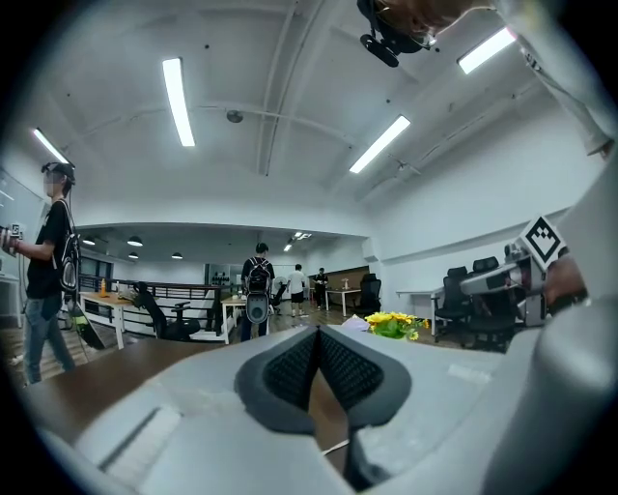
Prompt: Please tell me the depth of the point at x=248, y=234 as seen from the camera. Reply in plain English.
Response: I'd estimate 513 centimetres.

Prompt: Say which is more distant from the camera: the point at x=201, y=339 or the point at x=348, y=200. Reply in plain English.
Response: The farther one is the point at x=348, y=200.

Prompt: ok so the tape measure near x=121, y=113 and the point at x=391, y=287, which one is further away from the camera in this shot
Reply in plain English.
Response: I can't spot any tape measure.

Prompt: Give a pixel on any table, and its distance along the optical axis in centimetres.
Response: x=235, y=301, 229 centimetres

